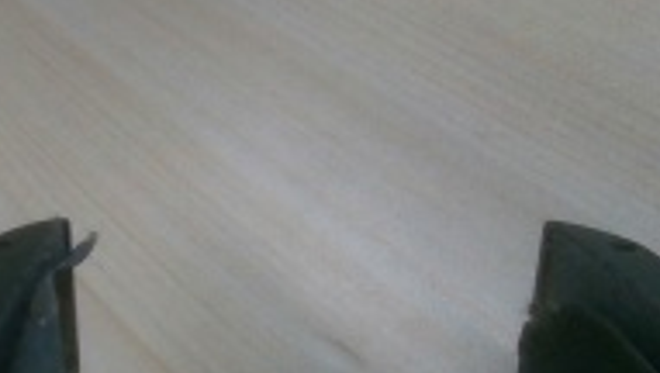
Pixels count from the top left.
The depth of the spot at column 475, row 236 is 13.9 cm.
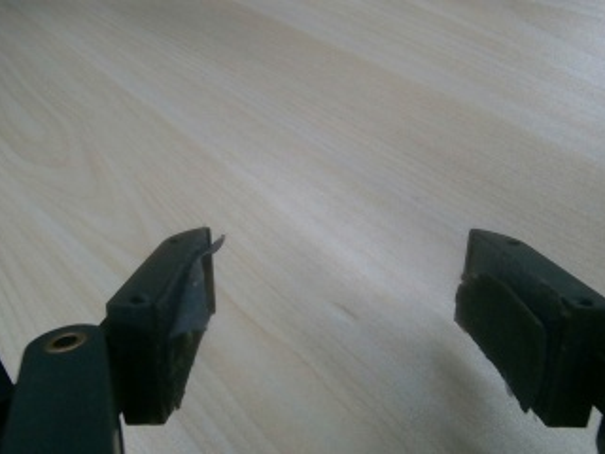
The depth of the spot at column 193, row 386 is 13.5 cm.
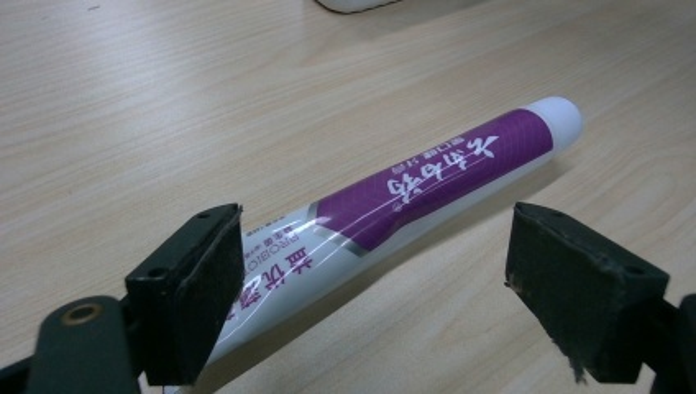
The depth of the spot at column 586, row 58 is 24.8 cm.
